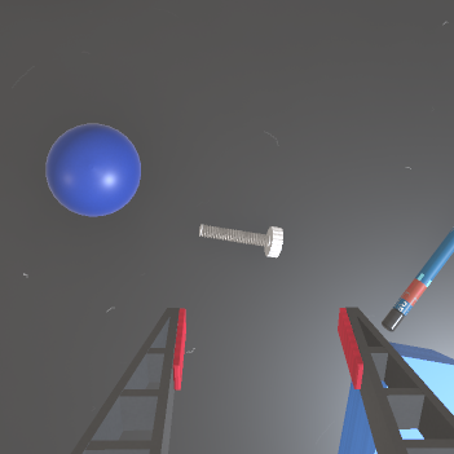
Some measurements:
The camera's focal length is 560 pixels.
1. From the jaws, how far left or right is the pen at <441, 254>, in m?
right 0.098
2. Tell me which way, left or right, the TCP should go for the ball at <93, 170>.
left
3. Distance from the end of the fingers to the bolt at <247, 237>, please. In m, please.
0.108
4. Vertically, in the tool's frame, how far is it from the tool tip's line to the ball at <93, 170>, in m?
up 0.011
